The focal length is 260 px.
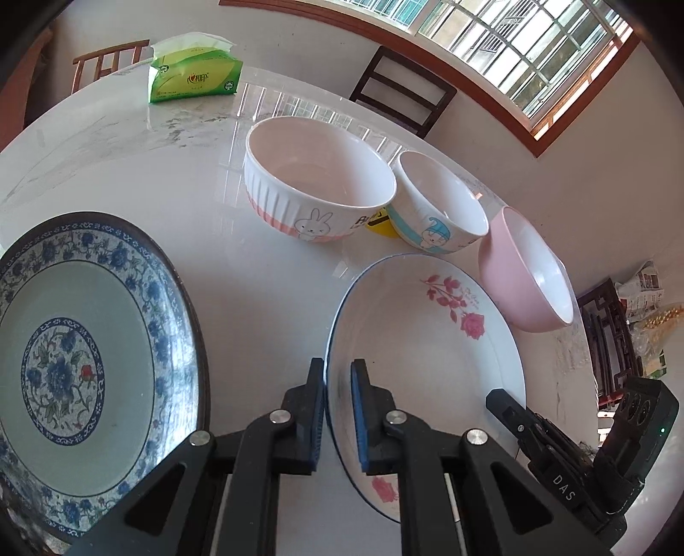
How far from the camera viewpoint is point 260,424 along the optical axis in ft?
0.237

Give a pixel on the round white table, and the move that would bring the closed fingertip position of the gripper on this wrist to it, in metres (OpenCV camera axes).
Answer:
(240, 265), offset (-0.065, -0.055, 0.036)

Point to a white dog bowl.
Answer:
[440,201]

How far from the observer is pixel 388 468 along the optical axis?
2.56 inches

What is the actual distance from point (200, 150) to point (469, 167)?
116.1 cm

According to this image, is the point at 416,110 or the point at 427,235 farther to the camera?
the point at 416,110

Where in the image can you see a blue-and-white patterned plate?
[86,368]

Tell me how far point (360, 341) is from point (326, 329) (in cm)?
3.1

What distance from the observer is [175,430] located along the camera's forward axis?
0.303 feet

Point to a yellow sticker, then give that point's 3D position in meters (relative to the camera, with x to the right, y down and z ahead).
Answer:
[381,226], at (0.043, -0.068, 0.248)

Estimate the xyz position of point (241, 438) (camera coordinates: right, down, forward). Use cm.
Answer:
(-2.8, 4.2, 6.5)

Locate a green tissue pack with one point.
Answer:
(193, 72)

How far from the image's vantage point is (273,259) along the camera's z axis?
18.0 cm

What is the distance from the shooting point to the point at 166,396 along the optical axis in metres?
0.101

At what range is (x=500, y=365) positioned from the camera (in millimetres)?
178

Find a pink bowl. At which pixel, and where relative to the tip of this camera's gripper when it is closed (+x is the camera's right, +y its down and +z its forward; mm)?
(526, 273), offset (163, -54, 53)

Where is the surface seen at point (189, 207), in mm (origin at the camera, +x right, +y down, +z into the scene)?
(-113, -68, 170)

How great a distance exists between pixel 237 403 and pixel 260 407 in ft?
0.043

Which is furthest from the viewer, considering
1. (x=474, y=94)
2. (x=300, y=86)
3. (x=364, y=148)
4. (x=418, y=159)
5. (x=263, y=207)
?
(x=474, y=94)

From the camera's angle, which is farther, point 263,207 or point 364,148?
point 364,148

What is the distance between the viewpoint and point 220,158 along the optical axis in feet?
0.680

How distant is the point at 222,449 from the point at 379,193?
0.621 feet

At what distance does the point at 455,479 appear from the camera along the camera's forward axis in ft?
0.195
